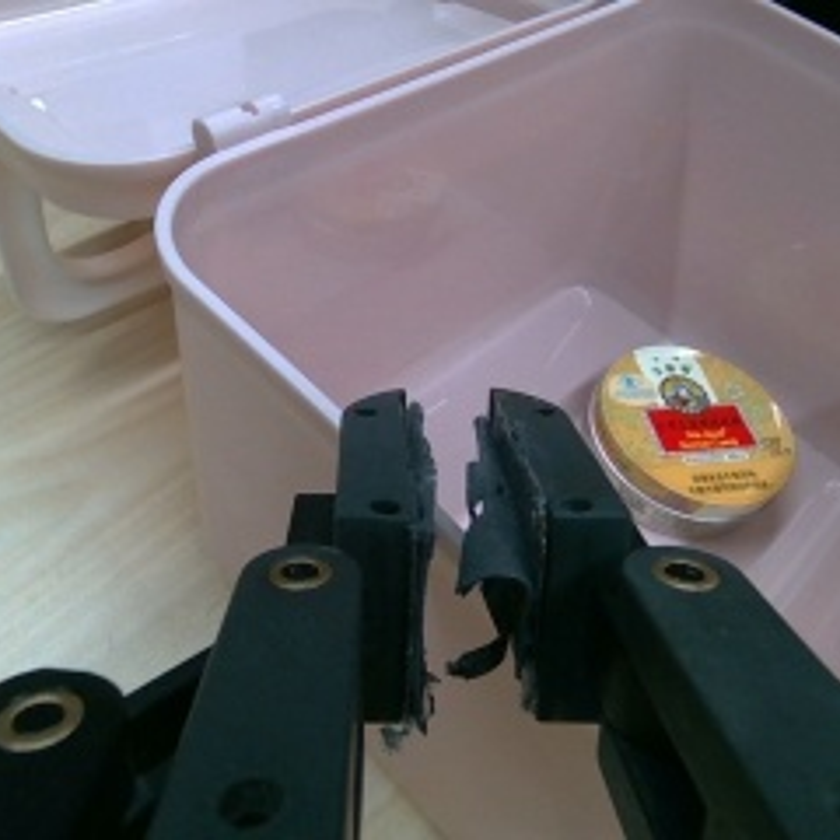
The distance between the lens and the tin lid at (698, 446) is 255mm.
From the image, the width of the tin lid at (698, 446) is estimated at 68mm.
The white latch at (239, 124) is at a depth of 155mm.
